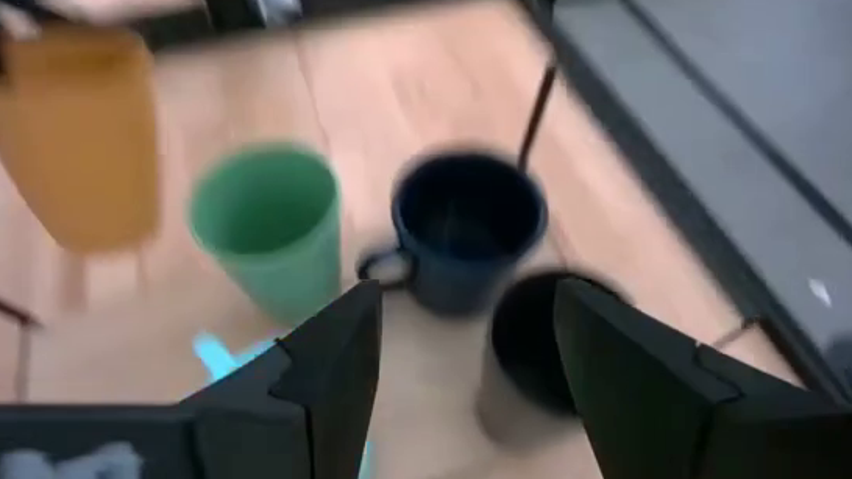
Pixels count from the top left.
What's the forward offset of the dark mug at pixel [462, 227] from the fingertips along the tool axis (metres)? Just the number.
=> 0.284
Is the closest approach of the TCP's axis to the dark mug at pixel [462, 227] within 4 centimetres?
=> no
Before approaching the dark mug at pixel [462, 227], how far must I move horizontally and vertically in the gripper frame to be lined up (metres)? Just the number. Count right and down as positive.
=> [0.025, 0.099]
